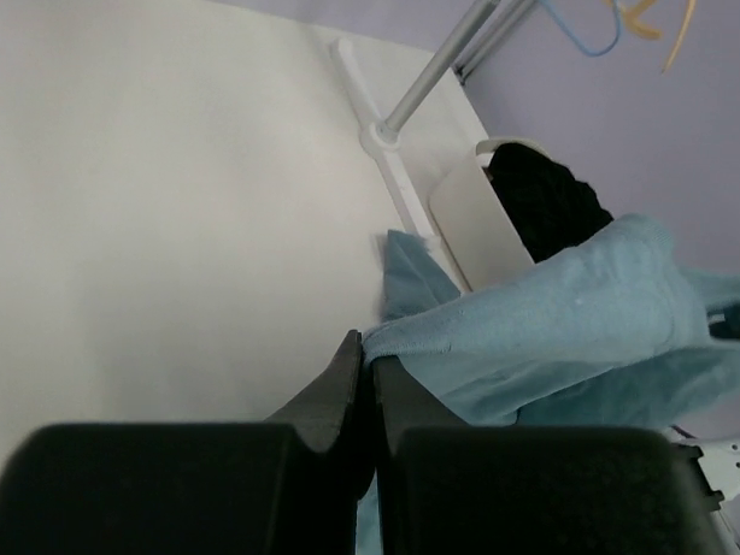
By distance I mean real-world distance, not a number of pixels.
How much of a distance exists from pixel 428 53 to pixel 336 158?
1.371ft

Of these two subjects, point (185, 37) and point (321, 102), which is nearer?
point (185, 37)

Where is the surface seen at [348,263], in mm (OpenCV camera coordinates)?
(-25, -17, 563)

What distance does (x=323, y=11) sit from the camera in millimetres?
733

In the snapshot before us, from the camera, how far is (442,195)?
26.00 inches

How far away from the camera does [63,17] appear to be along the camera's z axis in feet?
1.649

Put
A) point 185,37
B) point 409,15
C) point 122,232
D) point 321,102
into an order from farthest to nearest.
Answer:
1. point 409,15
2. point 321,102
3. point 185,37
4. point 122,232

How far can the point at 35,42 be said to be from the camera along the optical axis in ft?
1.549

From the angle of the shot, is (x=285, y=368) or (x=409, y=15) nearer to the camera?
(x=285, y=368)

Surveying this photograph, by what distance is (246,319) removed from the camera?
46.1 centimetres

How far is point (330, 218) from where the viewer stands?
0.580m

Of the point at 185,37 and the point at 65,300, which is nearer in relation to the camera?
the point at 65,300

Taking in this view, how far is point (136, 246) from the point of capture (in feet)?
1.425

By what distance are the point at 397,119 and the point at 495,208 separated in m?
0.187

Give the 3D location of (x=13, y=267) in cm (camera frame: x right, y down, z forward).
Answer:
(-28.4, -0.8, 37.3)

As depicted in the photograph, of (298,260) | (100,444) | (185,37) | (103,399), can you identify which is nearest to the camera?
(100,444)

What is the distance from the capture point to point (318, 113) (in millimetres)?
656

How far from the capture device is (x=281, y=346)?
46.8 cm

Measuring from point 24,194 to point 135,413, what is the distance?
0.212m

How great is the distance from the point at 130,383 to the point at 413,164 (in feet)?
1.656

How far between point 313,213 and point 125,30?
29.8 centimetres

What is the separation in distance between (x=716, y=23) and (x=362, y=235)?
23.99 inches

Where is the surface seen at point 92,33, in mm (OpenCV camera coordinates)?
(-303, -267, 513)
